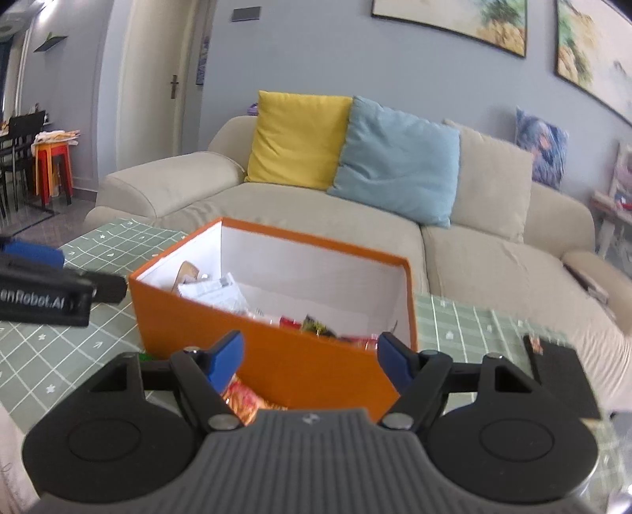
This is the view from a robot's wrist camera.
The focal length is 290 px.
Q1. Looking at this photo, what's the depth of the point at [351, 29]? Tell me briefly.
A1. The camera is 104.8 centimetres from the point at [351, 29].

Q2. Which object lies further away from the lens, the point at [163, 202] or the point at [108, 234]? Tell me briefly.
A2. The point at [163, 202] is farther.

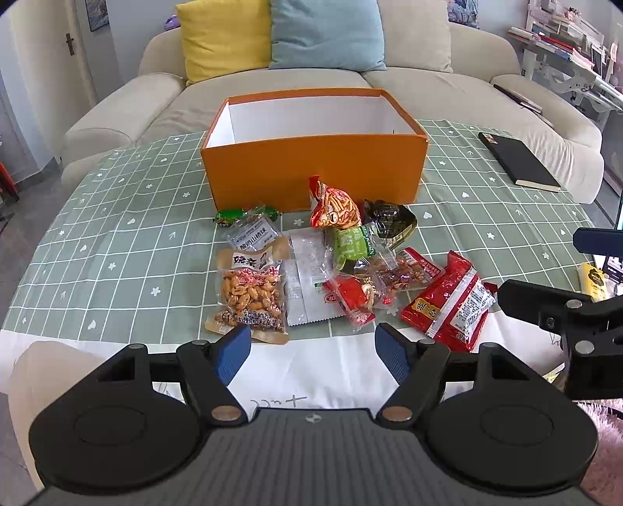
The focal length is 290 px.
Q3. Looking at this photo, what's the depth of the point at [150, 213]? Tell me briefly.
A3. The camera is 41.9 centimetres from the point at [150, 213].

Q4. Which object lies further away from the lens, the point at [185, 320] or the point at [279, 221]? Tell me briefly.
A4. The point at [279, 221] is farther.

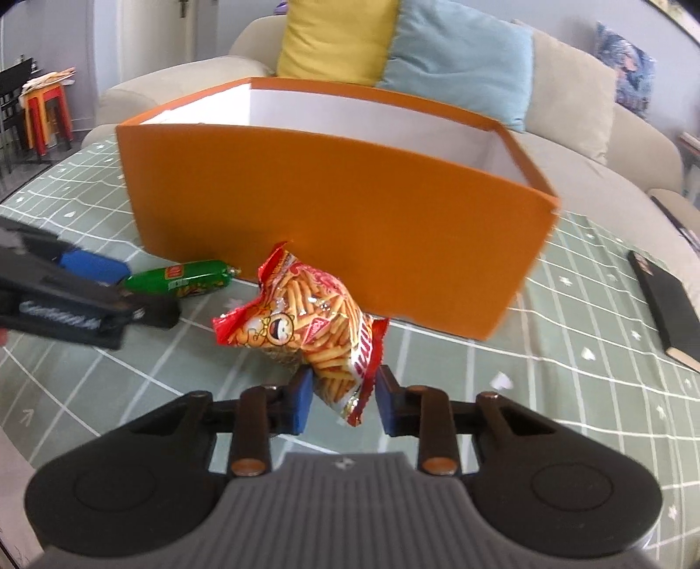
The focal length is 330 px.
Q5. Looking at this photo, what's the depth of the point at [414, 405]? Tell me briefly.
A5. The camera is 9.5 centimetres from the point at [414, 405].

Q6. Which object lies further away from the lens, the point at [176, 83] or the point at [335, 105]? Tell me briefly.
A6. The point at [176, 83] is farther.

